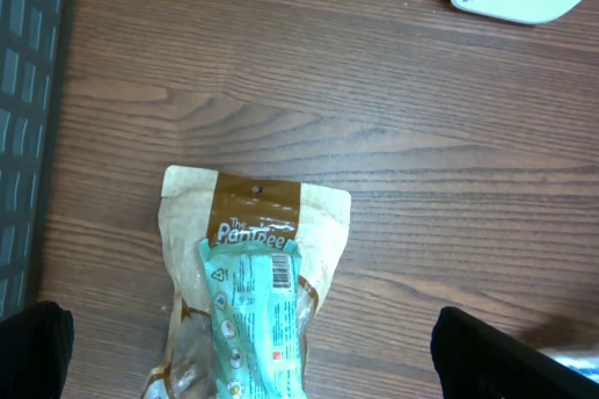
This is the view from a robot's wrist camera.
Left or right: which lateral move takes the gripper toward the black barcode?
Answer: right
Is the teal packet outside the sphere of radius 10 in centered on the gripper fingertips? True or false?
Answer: false
